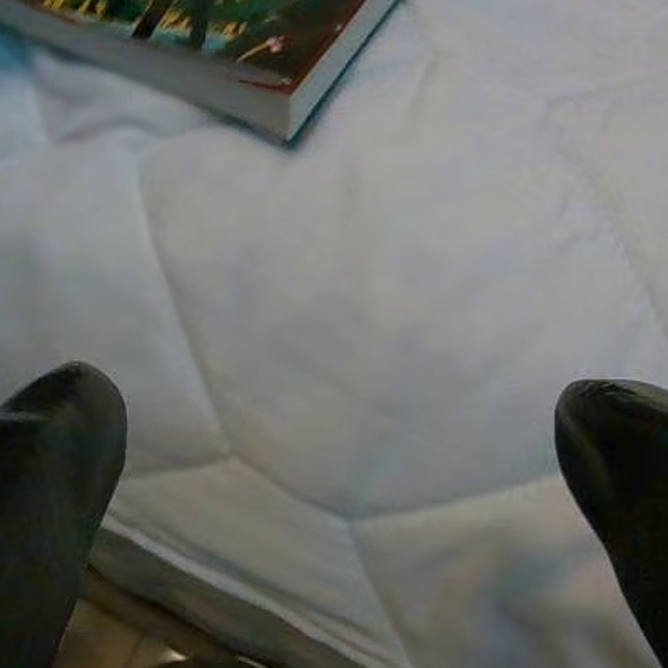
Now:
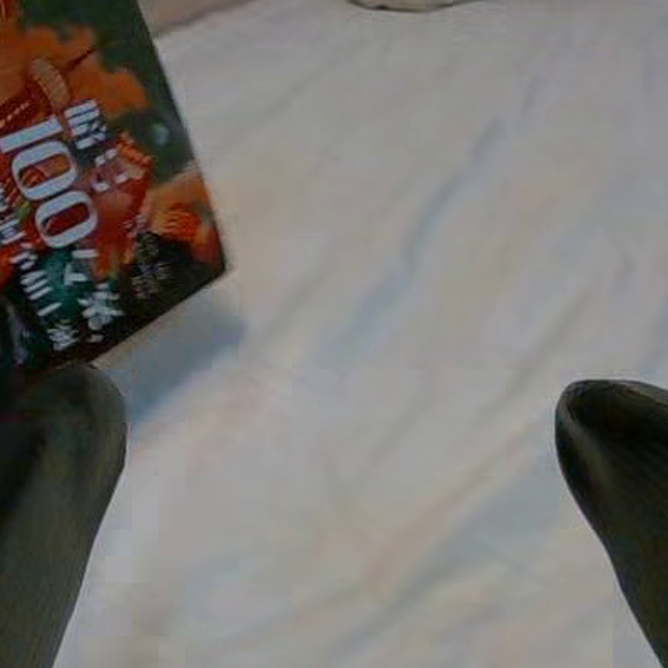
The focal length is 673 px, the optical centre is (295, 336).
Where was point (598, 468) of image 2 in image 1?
on the gripper
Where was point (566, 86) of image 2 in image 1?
out of view
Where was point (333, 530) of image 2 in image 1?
out of view
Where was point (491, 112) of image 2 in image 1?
out of view
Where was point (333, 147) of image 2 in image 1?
out of view
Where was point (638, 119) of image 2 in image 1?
out of view
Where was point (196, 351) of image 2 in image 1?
out of view
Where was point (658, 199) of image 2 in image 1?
out of view
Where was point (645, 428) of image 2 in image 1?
on the gripper
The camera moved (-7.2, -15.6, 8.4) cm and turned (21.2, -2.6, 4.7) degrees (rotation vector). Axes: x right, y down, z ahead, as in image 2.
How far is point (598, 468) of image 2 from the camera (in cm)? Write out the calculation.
In image 1: it moves with the camera, so can't triangulate
Estimated depth ≈ 9.1 cm
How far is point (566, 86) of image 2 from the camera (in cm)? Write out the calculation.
In image 1: out of view, so can't triangulate
Estimated depth ≈ 46.8 cm
